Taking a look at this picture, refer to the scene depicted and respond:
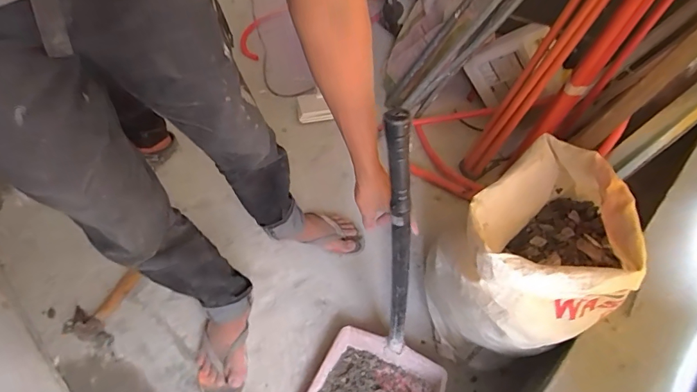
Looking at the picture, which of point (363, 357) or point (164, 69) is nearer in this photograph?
point (164, 69)

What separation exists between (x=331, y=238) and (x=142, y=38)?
2.116 feet

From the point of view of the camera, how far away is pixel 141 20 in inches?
18.87

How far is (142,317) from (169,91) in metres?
0.615

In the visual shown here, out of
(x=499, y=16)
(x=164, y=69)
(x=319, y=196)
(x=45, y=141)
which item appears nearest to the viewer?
(x=45, y=141)

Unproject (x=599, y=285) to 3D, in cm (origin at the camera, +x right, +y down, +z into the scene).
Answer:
(27.5, 9.7, 44.7)

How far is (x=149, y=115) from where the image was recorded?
3.968ft

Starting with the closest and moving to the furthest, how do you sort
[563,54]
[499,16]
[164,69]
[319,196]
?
[164,69], [563,54], [499,16], [319,196]

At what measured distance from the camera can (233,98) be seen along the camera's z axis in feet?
2.050

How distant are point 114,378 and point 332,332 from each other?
47.5 cm

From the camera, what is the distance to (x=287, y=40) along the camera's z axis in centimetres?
152.0

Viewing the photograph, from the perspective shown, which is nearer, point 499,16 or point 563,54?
point 563,54

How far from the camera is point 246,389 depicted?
0.845 meters

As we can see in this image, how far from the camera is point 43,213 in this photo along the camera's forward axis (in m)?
1.156

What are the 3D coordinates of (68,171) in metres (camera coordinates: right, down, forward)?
(-0.331, -0.029, 0.484)

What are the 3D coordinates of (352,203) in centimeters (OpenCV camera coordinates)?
(1.2, 2.1, 114.1)

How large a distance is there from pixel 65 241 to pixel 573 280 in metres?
1.213

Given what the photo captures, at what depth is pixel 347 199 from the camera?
1148 mm

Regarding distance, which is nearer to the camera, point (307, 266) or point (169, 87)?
point (169, 87)

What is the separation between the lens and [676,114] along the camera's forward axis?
855mm

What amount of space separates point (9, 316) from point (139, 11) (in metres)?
0.802

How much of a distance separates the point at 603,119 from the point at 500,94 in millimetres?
379

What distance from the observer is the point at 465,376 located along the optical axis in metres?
0.853
